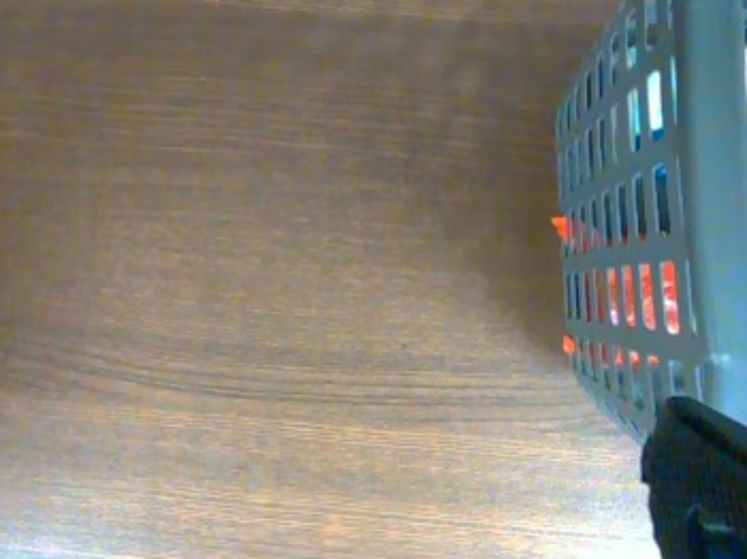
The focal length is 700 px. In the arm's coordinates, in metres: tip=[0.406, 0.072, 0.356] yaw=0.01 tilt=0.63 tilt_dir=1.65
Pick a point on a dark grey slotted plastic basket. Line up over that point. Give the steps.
Dark grey slotted plastic basket: pixel (703, 131)
Spot straight below the gripper: (334, 339)
Gap right in the image ≈ 0.104 m
Gap up in the image ≈ 0.068 m
Image right, in the arm's axes = (cos(yaw), sin(yaw)) = (cos(0.01), sin(0.01)) = (1.000, 0.010)
Image up, in the arm's axes = (-sin(yaw), cos(yaw)) = (-0.010, 1.000)
Move = gap right * image right + gap up * image up = 0.104 * (1.000, 0.010) + 0.068 * (-0.010, 1.000) = (0.103, 0.069) m
Goal = tip + move = (0.406, 0.072) + (0.103, 0.069) = (0.509, 0.141) m
Length of the move = sqrt(0.103^2 + 0.069^2) = 0.124 m
Lined up already (within 0.02 m)? 0.124 >= 0.02, so no
